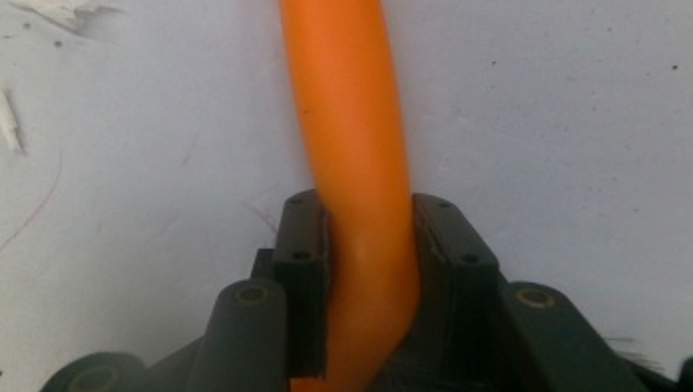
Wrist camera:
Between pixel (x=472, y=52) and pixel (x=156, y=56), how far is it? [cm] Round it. 8 cm
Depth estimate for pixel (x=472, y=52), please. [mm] 115 mm
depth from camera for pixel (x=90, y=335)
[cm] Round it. 10 cm
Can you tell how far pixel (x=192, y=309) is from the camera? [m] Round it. 0.11 m
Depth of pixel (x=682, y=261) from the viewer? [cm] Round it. 11 cm
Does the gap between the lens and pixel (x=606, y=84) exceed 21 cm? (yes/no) no
